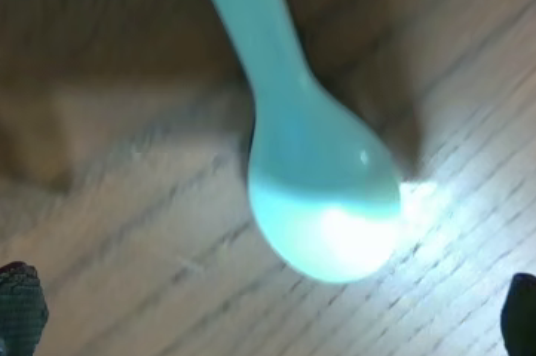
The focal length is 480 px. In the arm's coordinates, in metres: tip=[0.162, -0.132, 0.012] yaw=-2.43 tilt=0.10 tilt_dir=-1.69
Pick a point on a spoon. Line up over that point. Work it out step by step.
Spoon: at (321, 169)
Where the gripper would land: (257, 231)
Offset right in the picture ≈ 0.014 m
Offset up in the picture ≈ 0.021 m
Picture right, in the arm's axes = (cos(yaw), sin(yaw)) = (cos(-2.43), sin(-2.43)) = (-0.757, -0.653)
Picture up, in the arm's axes = (-sin(yaw), cos(yaw)) = (0.653, -0.757)
Move = offset right × picture right + offset up × picture up = 0.014 × (-0.757, -0.653) + 0.021 × (0.653, -0.757) = (0.003, -0.025) m
New position = tip + move = (0.162, -0.132) + (0.003, -0.025) = (0.165, -0.157) m
Distance to move = √(0.003² + (-0.025)²) = 0.025 m
Lined up to begin with (within 0.02 m)? 0.025 ≥ 0.02, so no
